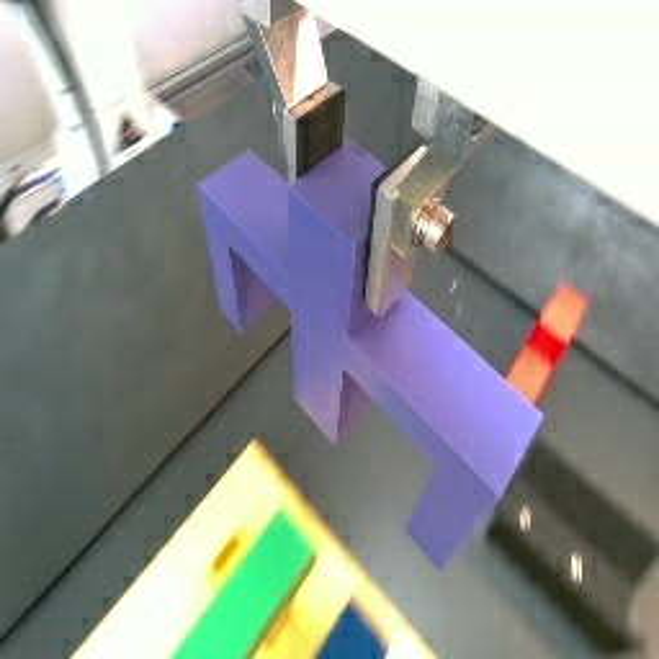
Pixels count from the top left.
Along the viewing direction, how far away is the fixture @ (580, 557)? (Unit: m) 0.373 metres
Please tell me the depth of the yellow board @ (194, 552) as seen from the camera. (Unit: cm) 32.8 centimetres
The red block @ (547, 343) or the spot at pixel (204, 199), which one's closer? the spot at pixel (204, 199)
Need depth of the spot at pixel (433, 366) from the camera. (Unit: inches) 5.9 inches
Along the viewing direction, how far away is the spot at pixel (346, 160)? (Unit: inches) 5.9 inches
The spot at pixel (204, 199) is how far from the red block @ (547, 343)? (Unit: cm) 34.2 centimetres
